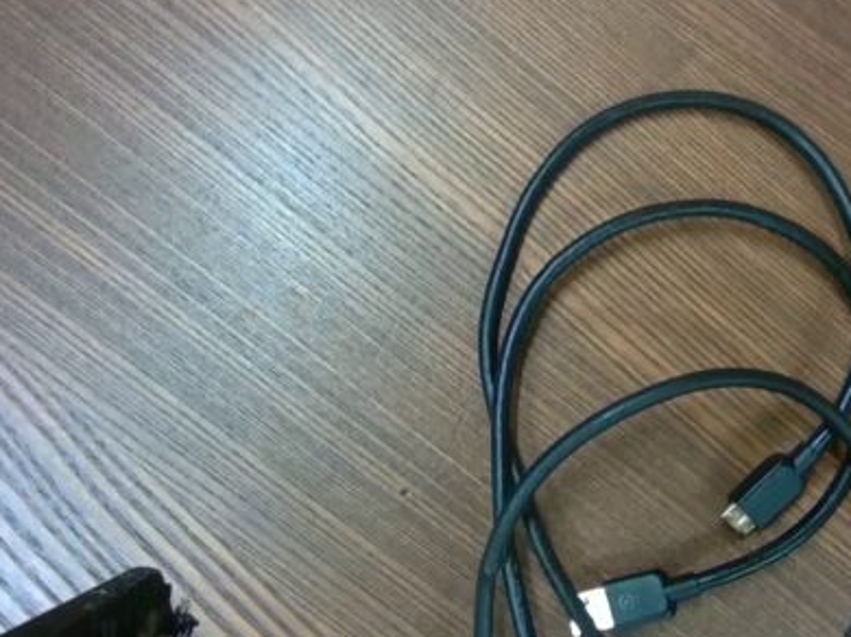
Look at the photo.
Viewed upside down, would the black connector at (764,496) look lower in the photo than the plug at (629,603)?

yes

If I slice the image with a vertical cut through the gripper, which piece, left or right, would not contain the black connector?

left

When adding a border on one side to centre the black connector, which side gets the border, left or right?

right

